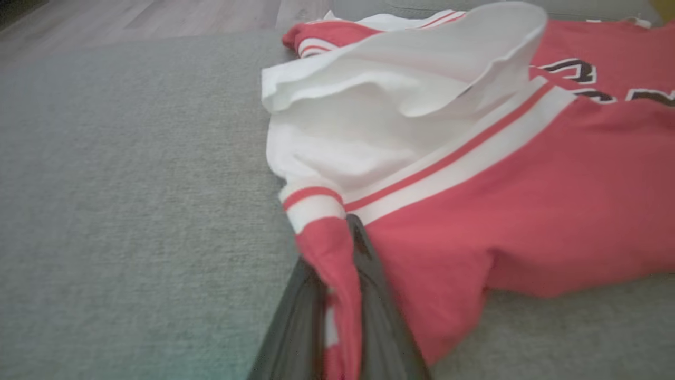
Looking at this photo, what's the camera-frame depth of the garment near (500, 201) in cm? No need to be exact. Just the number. 9
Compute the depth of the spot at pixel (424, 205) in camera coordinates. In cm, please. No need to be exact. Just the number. 9
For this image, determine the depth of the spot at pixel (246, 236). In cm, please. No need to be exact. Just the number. 10
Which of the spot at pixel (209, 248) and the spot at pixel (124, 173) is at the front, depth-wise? spot at pixel (209, 248)
